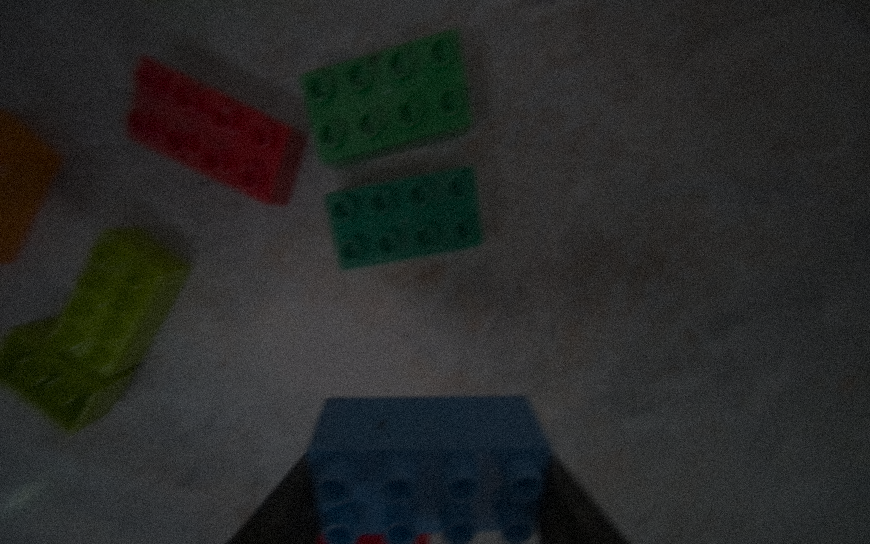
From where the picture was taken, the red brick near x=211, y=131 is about 5.5 inches away.
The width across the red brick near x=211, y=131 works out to 1.4 inches.
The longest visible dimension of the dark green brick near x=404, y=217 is 2.7 inches.
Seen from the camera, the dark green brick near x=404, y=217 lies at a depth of 5.5 inches.
